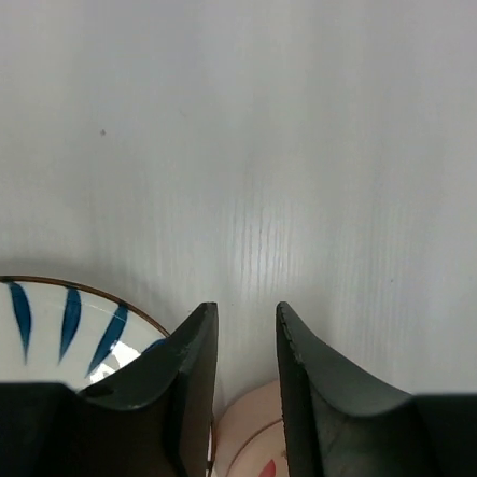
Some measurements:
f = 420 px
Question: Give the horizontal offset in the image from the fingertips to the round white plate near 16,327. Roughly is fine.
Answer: Left by 113 mm.

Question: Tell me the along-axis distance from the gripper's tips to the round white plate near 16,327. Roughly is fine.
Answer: 25 mm.

